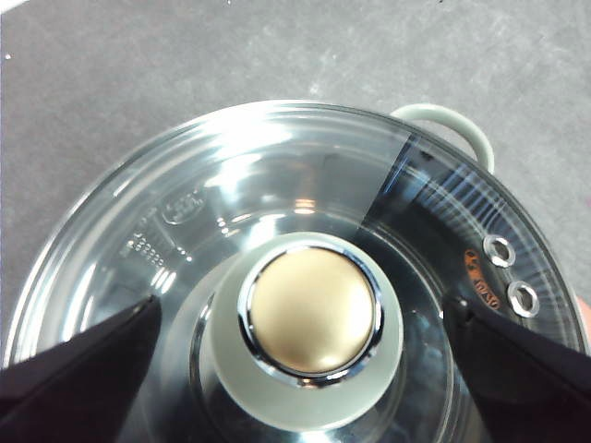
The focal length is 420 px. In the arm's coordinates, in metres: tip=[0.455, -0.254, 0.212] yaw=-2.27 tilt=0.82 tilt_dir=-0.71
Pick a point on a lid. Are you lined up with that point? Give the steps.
Lid: pixel (416, 223)
Where the gripper would land if it went straight down: (302, 306)
Offset right in the image ≈ 0.068 m
Offset up in the image ≈ 0.073 m
Image right, in the arm's axes = (cos(yaw), sin(yaw)) = (cos(-2.27), sin(-2.27)) = (-0.644, -0.765)
Image up, in the arm's axes = (-sin(yaw), cos(yaw)) = (0.765, -0.644)
Move = offset right · image right + offset up · image up = 0.068 · (-0.644, -0.765) + 0.073 · (0.765, -0.644) = (0.012, -0.099) m
Goal = tip + move = (0.455, -0.254) + (0.012, -0.099) = (0.467, -0.353) m
Length of the move = √(0.012² + (-0.099)²) = 0.100 m
Lined up (within 0.02 m)? 0.100 ≥ 0.02, so no
